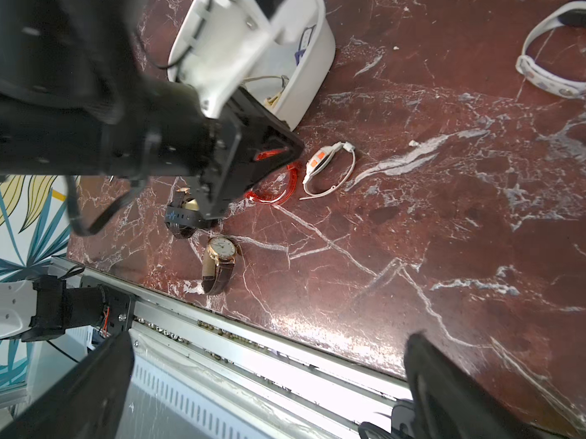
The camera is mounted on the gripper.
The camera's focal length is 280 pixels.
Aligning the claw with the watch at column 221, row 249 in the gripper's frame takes 5 centimeters left and 14 centimeters down.
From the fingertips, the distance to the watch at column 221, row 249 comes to 27 centimeters.
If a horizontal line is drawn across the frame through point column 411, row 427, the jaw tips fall above it.
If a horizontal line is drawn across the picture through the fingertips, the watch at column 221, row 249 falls above it.
